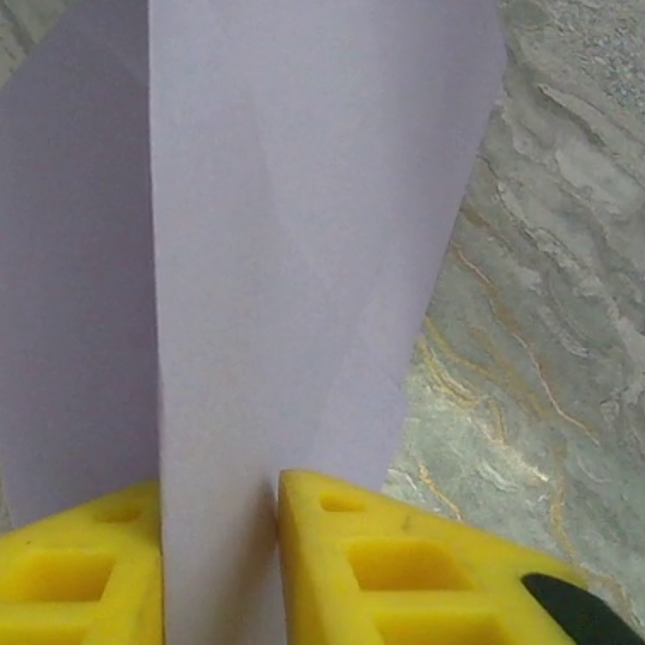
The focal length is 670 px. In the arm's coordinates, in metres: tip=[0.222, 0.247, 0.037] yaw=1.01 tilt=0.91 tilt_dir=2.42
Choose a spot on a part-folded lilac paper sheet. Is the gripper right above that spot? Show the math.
Part-folded lilac paper sheet: pixel (130, 246)
Where the gripper would land: (233, 507)
Error right in the image ≈ -0.016 m
Error up in the image ≈ 0.046 m
Image right, in the arm's axes = (cos(yaw), sin(yaw)) = (cos(1.01), sin(1.01)) = (0.532, 0.847)
Image up, in the arm's axes = (-sin(yaw), cos(yaw)) = (-0.847, 0.532)
Move = error right × image right + error up × image up = -0.016 × (0.532, 0.847) + 0.046 × (-0.847, 0.532) = (-0.047, 0.011) m
Target = tip + move = (0.222, 0.247) + (-0.047, 0.011) = (0.175, 0.258) m
Length of the move = √((-0.047)² + 0.011²) = 0.048 m
Lined up (within 0.02 m)? 0.048 ≥ 0.02, so no
